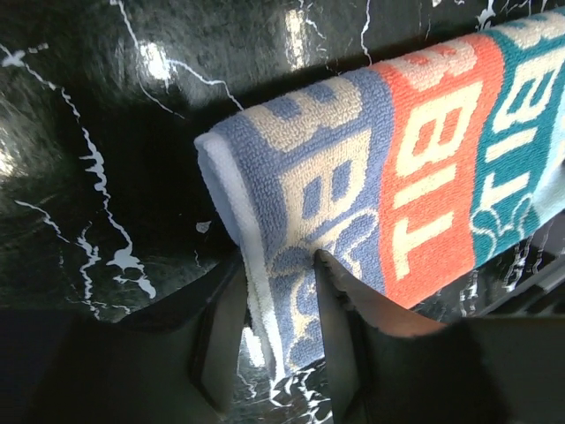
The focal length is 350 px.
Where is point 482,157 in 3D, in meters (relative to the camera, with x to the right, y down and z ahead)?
(0.100, -0.029, 0.172)

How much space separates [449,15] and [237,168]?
125 mm

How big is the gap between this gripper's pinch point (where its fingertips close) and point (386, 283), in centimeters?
6.3

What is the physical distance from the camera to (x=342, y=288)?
0.10m

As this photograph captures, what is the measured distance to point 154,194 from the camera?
0.12 metres

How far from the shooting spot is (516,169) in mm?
190

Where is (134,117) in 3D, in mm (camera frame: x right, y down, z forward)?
(-48, -31, 109)

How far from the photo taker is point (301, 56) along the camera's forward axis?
0.13 meters

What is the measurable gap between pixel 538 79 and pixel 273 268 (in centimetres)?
15.3

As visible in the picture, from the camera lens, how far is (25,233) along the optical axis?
0.354ft

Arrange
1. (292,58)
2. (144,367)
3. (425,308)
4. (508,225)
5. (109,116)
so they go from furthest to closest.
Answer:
(425,308) > (508,225) > (292,58) > (109,116) > (144,367)

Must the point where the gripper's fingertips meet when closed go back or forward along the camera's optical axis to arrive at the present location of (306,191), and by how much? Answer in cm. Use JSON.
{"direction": "back", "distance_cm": 2.8}

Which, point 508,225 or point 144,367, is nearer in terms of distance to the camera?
point 144,367

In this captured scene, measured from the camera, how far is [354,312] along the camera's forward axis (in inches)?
3.24

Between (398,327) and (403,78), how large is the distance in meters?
0.09

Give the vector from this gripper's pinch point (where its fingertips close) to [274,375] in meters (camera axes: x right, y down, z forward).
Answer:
(-0.002, 0.059, 0.018)

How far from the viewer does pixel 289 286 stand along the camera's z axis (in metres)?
0.14

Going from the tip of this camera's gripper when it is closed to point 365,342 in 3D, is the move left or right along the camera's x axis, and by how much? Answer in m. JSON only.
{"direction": "right", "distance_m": 0.018}

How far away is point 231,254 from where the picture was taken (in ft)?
0.44

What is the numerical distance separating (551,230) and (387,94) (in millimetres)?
284

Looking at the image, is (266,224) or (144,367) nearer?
(144,367)

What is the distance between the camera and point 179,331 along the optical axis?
6.4 cm

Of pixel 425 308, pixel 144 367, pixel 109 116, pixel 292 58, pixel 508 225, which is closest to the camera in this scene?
pixel 144 367

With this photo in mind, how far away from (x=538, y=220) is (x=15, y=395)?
27.0cm

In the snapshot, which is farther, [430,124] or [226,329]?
[430,124]

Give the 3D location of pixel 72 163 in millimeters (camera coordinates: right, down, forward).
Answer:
(-66, -16, 106)
